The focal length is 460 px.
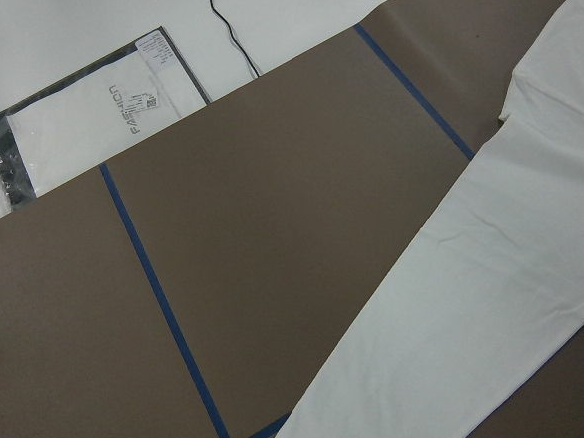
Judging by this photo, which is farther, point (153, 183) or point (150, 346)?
point (153, 183)

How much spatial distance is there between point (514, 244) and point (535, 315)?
0.079 metres

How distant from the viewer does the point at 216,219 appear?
56.8 cm

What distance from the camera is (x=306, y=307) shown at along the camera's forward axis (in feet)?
1.674

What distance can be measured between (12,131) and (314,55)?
0.536m

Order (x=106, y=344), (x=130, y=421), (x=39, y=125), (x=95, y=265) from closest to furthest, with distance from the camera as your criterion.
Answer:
(x=130, y=421) < (x=106, y=344) < (x=95, y=265) < (x=39, y=125)

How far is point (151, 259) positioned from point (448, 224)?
35.1cm

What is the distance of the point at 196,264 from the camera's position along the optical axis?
54.8 centimetres

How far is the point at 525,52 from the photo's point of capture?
0.602m

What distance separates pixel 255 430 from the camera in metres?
0.469

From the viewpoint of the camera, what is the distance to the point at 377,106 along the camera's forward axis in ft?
1.969

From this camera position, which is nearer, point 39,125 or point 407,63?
point 407,63

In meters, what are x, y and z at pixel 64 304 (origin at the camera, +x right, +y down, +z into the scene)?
(-0.268, 0.101, 0.551)

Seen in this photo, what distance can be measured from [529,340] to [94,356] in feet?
1.533

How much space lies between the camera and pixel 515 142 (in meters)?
0.552

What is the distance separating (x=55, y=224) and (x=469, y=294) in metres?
0.507

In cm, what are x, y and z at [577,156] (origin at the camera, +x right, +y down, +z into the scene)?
(33.3, -7.3, 53.4)

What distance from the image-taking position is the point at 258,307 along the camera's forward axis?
0.518m

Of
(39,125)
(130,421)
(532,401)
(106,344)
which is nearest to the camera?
(532,401)

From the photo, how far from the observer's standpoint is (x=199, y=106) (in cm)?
76.9

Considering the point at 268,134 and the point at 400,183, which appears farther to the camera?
the point at 268,134

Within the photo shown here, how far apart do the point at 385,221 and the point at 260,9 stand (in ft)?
1.676

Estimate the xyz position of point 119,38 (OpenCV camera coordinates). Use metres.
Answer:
(-0.313, -0.328, 0.852)
